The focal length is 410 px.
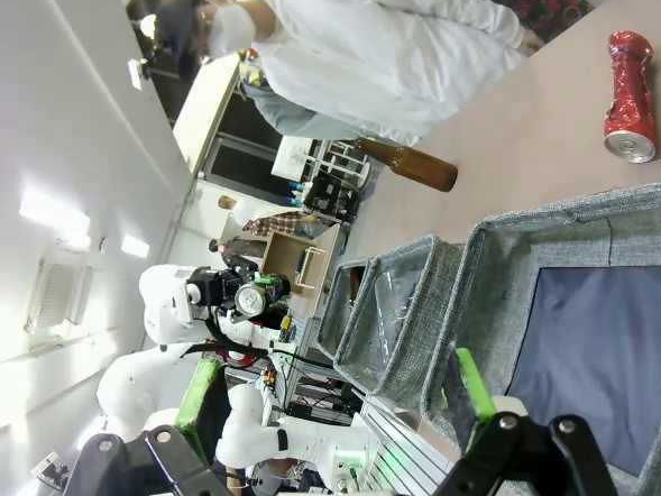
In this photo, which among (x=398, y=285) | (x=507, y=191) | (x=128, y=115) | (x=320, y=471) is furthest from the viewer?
(x=128, y=115)

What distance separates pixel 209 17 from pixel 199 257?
462.8 centimetres

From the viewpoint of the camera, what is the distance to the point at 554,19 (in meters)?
1.023

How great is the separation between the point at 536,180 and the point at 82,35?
262.3cm

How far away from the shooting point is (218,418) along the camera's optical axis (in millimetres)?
117

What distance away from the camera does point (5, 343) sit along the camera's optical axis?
1907 millimetres

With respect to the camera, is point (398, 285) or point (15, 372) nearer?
point (398, 285)

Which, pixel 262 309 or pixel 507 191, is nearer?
pixel 507 191

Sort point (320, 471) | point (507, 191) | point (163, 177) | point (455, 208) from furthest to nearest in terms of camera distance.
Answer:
point (163, 177)
point (320, 471)
point (455, 208)
point (507, 191)

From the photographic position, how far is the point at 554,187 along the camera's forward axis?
428 millimetres

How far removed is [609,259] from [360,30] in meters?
0.658

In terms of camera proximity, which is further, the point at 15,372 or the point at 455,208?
the point at 15,372

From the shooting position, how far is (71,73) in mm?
1995

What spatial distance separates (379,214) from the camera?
1.129 metres

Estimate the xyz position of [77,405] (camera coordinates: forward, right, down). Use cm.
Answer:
(313.0, -238.5, 148.7)

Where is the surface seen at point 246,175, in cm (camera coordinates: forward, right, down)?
(534.8, -112.9, -97.6)

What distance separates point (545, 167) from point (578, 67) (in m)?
0.144

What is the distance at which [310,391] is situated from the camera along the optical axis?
7.898ft

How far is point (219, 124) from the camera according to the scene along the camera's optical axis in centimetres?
525.5

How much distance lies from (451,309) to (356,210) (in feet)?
13.762

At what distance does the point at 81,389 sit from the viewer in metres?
3.175

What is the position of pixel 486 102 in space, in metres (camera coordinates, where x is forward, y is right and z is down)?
(0.662, 0.279, -0.260)

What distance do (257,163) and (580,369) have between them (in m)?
5.326
